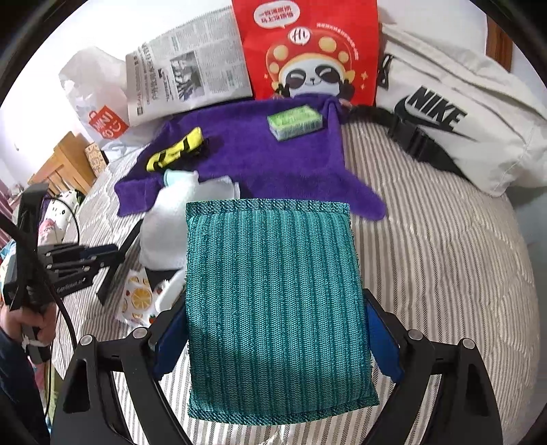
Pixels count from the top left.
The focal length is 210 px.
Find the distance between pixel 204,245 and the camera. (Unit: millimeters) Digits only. 98
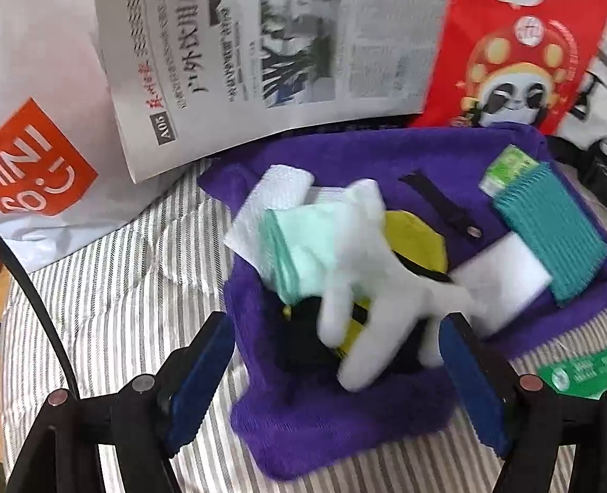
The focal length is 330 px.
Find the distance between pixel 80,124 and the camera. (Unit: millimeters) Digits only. 151
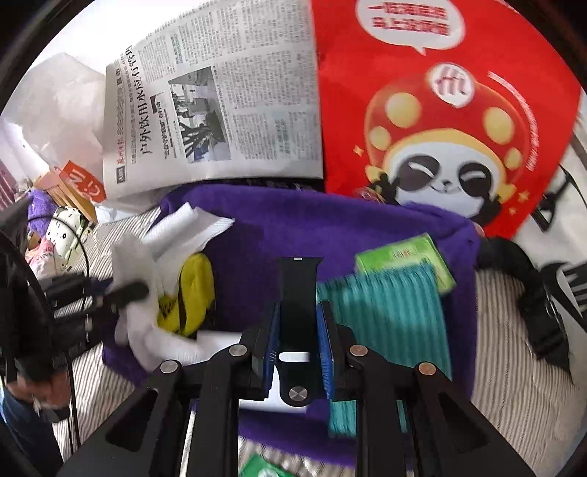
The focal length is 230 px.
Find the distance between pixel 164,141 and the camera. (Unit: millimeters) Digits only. 206
